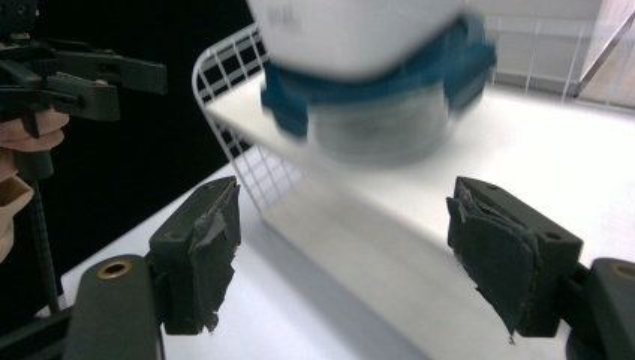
the surface at [300, 29] depth (from camera): 184 millimetres
distance camera to the surface at [220, 332]: 390 millimetres
measured distance the surface at [300, 29] to the surface at [512, 126]: 163 millimetres
the surface at [632, 222] camera depth: 166 millimetres
line length the surface at [220, 332] to the surface at [472, 342]: 277 millimetres
the surface at [512, 126] distance to camera: 231 millimetres
estimated depth of the surface at [472, 342]: 302 millimetres
